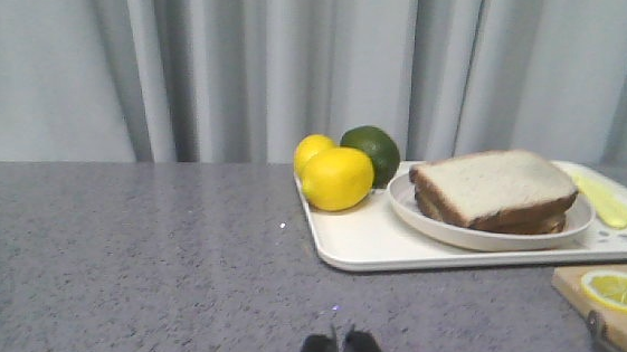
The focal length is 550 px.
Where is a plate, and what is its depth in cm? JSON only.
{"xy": [580, 215], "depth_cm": 55.3}
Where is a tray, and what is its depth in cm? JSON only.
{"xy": [360, 238], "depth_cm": 51.3}
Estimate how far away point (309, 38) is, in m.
0.665
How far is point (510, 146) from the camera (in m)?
0.793
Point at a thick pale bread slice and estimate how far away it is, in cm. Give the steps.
Location: (494, 190)
Endpoints: (419, 205), (569, 177)
Apparent size = sqrt((569 - 419)**2 + (205 - 177)**2) = 153 px
Actual size ~ 14.5 cm
Depth = focal length * actual size / apparent size = 550 * 14.5 / 153 = 52.1 cm
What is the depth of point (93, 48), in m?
0.623
